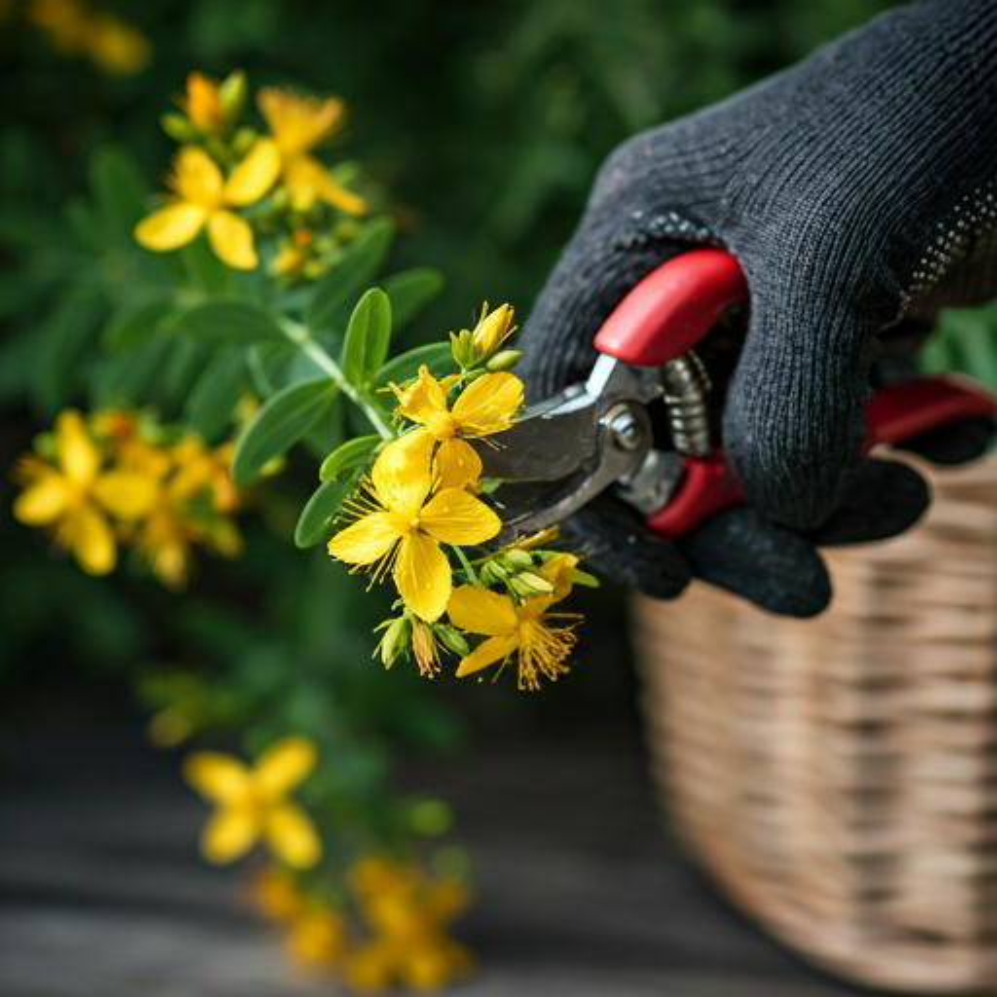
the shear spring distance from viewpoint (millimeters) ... 396
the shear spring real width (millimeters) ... 10
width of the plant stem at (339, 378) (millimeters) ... 3
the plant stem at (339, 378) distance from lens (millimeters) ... 412
